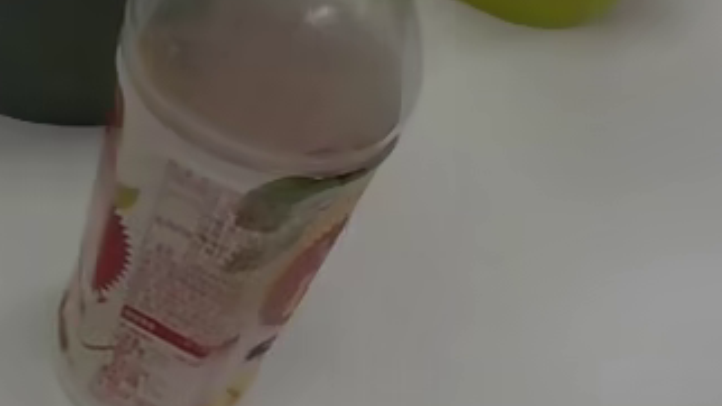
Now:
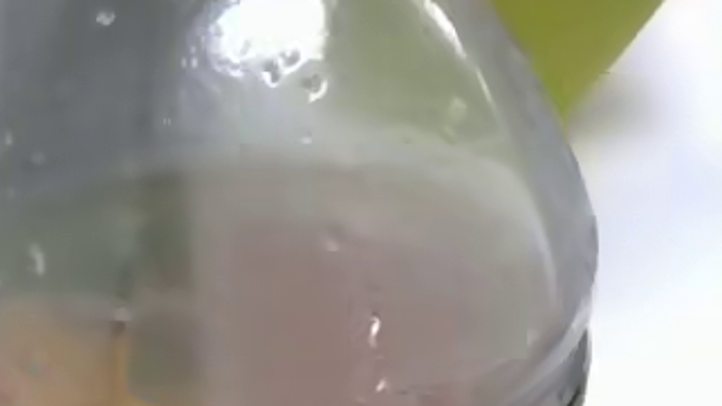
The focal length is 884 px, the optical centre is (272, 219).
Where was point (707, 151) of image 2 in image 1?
[720, 54]
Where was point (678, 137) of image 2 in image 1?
[695, 39]
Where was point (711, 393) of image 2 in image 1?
[692, 256]
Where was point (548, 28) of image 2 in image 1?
out of view
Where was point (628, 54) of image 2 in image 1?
out of view
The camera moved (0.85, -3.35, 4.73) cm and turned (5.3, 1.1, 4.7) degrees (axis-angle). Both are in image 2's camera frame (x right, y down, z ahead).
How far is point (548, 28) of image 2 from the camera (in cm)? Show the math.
In image 1: out of view, so can't triangulate
Estimated depth ≈ 40.2 cm
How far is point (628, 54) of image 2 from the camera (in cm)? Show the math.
In image 1: out of view, so can't triangulate
Estimated depth ≈ 55.4 cm
